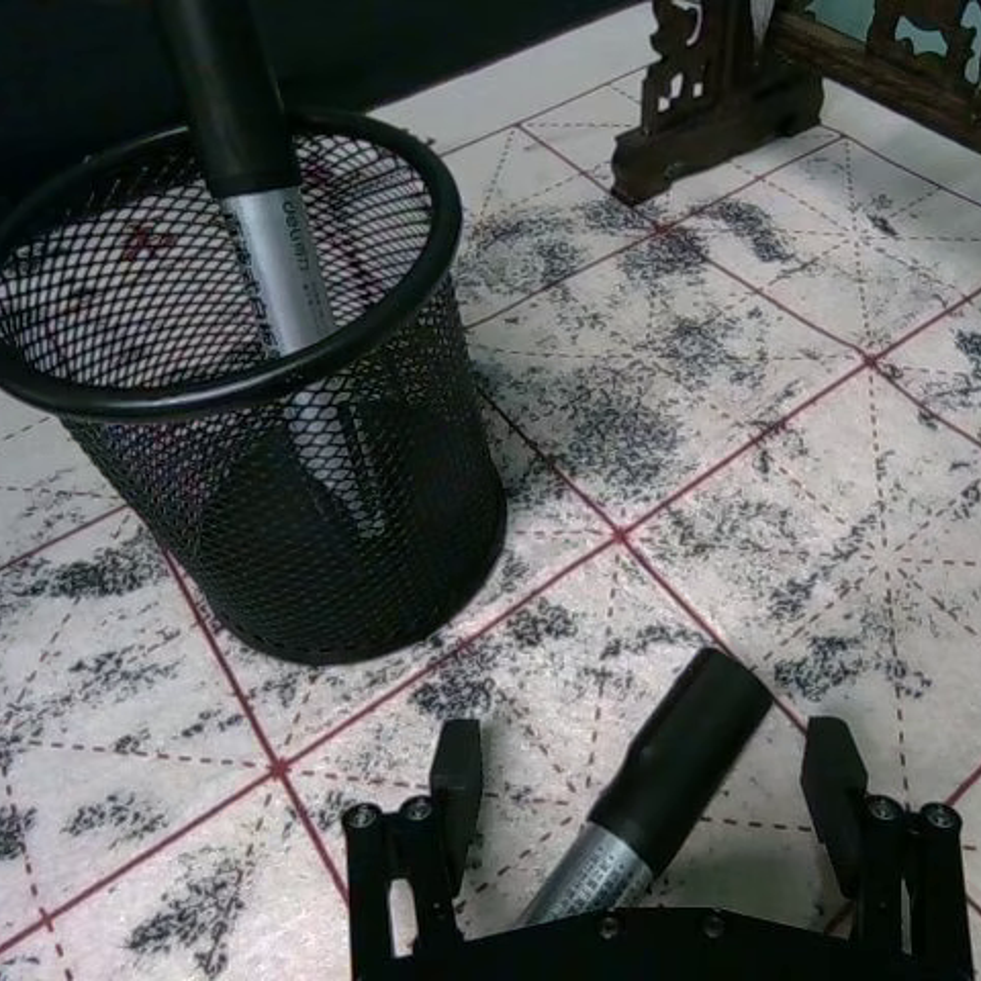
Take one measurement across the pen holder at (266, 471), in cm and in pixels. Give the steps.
True size: about 12.4 cm
Edges: (104, 154), (491, 561)
Size in pixels = sqrt((491 - 104)^2 + (561 - 154)^2) = 562 px
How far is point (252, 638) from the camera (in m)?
0.194
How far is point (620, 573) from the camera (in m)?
0.211
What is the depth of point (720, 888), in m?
0.167
